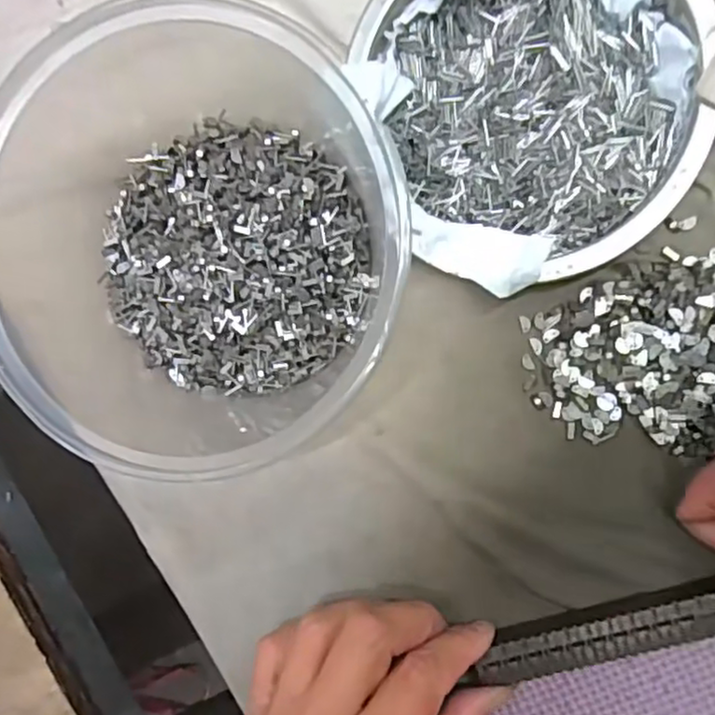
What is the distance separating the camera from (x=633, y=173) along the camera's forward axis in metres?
0.244

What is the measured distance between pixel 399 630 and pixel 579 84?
0.201 m

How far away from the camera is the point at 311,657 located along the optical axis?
0.231 metres

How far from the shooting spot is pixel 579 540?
249 millimetres

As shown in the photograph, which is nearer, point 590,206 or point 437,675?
point 437,675

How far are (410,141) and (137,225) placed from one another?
0.107 metres

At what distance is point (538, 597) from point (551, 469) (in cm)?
5.2

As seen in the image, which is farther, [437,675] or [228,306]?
[228,306]

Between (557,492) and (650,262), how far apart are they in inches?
3.52

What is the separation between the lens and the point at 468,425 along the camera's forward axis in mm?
256

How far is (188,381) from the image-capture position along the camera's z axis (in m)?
0.267

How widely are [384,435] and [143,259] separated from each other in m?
0.114

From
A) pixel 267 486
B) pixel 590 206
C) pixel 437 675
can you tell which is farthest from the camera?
pixel 267 486

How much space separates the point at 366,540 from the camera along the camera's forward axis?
0.264 metres

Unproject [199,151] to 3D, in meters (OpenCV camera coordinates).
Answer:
(-0.059, -0.076, 0.256)

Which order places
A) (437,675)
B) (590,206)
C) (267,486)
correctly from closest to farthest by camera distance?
(437,675)
(590,206)
(267,486)

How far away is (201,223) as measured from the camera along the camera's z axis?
25.1 centimetres

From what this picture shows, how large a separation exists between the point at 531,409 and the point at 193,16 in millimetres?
172

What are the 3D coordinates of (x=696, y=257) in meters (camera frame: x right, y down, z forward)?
(0.120, -0.035, 0.242)

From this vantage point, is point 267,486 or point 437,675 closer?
point 437,675

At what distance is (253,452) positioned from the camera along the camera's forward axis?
0.204 metres

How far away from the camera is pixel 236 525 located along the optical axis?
277mm

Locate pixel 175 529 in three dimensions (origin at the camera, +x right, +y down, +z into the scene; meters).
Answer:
(-0.079, 0.075, 0.287)
